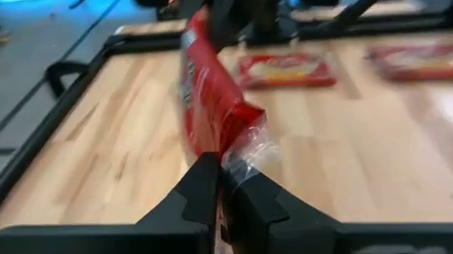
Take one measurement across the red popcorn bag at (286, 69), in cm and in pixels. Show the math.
True span ~ 16.4 cm
Opposite edges: (236, 71), (329, 68)
Span in the image = sqrt((329 - 236)**2 + (71 - 68)**2) = 93 px
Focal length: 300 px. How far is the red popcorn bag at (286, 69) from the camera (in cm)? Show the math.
Depth = focal length * true span / span in the image = 300 * 16.4 / 93 = 52.9 cm
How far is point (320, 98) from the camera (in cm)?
47.4
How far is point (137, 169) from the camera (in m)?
0.401
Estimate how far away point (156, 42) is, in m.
0.703
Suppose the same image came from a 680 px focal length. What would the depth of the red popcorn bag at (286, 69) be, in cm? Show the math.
Depth = focal length * true span / span in the image = 680 * 16.4 / 93 = 119.9 cm
